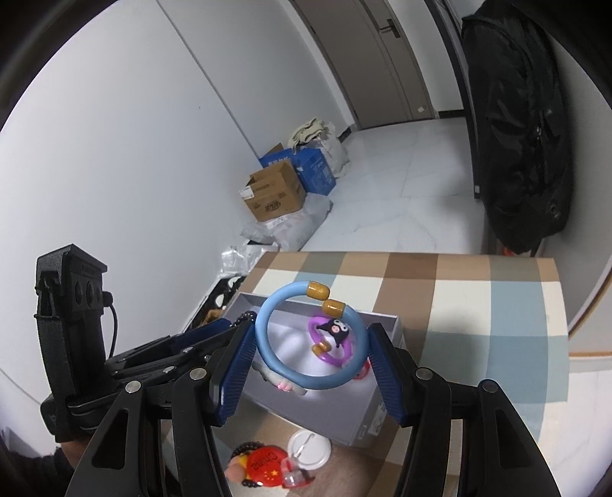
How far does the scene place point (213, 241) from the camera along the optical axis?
3.590 ft

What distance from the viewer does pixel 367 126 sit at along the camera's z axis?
2133mm

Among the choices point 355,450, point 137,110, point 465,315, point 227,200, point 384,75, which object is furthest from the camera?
point 384,75

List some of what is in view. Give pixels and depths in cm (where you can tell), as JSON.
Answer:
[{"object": "box", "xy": [375, 421], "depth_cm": 13.7}, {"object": "light blue bangle", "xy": [309, 336]}, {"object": "purple bangle", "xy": [331, 346]}]

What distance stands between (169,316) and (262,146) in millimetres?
1096

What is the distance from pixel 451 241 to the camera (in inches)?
30.41

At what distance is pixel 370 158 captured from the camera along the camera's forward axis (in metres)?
1.56

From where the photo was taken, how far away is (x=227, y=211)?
3.764 feet

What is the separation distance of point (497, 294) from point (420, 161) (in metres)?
1.36

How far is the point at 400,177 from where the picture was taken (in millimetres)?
1219

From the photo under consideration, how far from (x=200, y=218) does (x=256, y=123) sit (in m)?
0.71

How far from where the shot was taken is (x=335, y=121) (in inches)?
78.37

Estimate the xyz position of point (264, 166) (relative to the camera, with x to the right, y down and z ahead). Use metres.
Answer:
(-0.281, -0.590, 1.294)

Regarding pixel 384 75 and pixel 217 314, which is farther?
pixel 384 75

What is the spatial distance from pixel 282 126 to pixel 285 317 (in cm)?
155.8

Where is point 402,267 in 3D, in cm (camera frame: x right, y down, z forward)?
(10.7, 0.2, 26.7)

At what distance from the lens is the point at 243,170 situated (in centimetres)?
120.5

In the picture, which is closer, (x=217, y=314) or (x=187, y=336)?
(x=187, y=336)
